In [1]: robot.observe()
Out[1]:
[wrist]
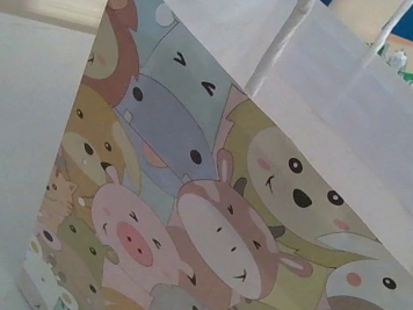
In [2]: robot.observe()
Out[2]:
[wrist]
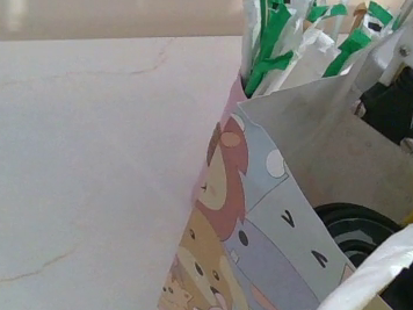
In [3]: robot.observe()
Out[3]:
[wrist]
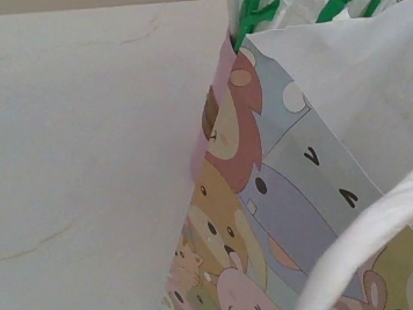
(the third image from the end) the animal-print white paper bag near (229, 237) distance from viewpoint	180 mm
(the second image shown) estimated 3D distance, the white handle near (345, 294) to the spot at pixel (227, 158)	96 mm
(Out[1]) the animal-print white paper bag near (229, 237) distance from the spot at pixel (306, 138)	97 mm
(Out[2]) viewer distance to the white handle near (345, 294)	72 mm
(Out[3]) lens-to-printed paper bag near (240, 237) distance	177 mm
